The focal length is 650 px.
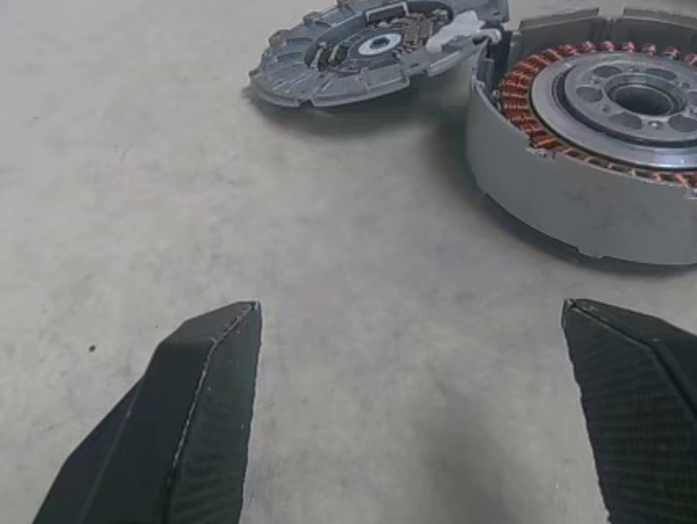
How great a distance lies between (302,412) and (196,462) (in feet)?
0.197

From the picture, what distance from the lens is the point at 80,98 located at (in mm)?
220

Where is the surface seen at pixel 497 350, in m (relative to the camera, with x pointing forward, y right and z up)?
(0.137, 0.032, -0.019)

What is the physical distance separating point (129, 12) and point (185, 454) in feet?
0.828

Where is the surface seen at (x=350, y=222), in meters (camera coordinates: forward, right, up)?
(0.169, 0.000, 0.010)

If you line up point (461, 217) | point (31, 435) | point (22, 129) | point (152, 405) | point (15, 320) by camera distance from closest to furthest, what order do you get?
1. point (152, 405)
2. point (31, 435)
3. point (15, 320)
4. point (461, 217)
5. point (22, 129)

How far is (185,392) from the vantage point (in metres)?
0.071

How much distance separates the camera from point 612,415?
3.58 inches

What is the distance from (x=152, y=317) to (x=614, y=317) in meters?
0.099

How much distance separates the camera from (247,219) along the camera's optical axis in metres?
0.171

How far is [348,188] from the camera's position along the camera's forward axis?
180 millimetres

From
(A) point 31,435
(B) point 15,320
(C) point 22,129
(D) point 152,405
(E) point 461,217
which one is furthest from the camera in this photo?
(C) point 22,129

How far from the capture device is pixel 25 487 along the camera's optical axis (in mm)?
117

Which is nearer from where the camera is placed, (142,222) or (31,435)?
(31,435)

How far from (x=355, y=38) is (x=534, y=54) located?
0.069m

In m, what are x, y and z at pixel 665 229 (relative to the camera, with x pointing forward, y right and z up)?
(0.141, 0.069, 0.007)

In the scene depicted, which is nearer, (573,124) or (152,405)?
(152,405)

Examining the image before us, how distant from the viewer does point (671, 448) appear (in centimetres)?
7.0

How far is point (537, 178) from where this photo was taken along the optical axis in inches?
5.86

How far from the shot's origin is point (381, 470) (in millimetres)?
118

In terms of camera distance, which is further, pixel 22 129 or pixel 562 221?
pixel 22 129

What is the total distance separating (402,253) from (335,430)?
52 millimetres

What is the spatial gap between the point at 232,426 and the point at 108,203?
10.6cm
